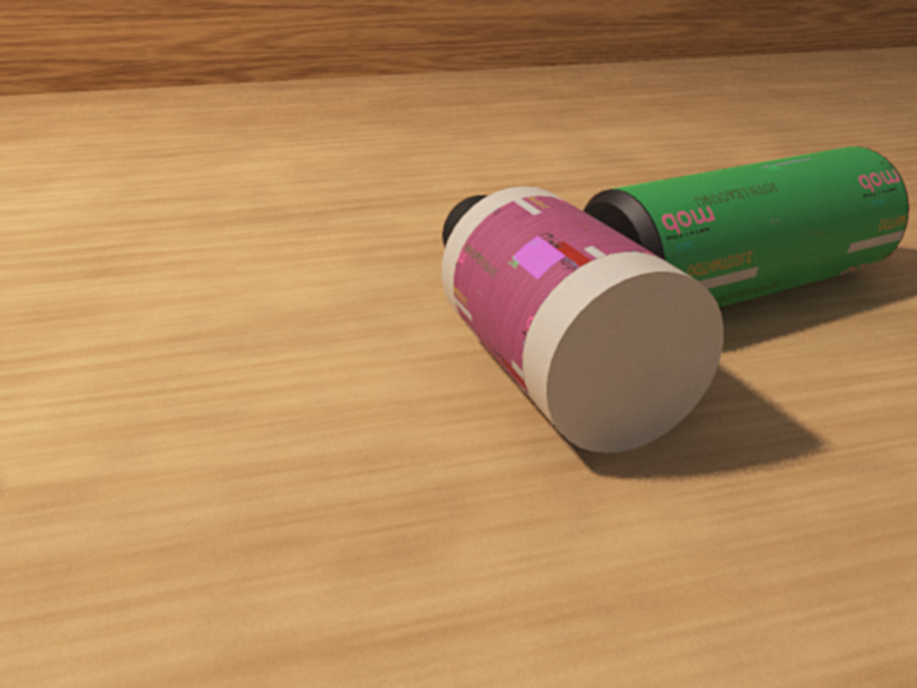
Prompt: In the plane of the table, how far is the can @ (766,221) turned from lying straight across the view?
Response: 27°

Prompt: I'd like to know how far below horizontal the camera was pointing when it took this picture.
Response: 28°

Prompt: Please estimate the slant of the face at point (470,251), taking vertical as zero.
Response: 31°

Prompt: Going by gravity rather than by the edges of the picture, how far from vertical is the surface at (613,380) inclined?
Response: 0°

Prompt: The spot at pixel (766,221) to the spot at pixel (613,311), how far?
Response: 11.3 cm

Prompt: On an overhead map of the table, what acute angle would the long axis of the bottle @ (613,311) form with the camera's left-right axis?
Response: 69°

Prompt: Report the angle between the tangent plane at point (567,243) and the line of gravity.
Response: 73°

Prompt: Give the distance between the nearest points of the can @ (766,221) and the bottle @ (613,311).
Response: 0.4 cm

